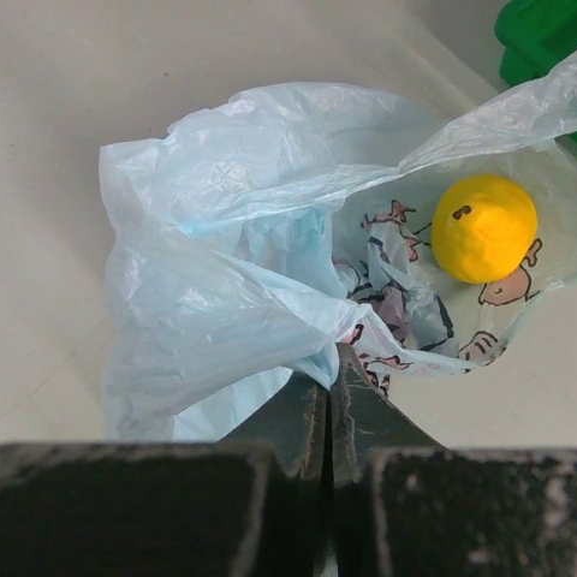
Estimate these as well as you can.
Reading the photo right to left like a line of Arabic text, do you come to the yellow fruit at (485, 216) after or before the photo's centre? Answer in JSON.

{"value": "before"}

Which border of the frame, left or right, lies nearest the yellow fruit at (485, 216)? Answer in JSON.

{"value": "right"}

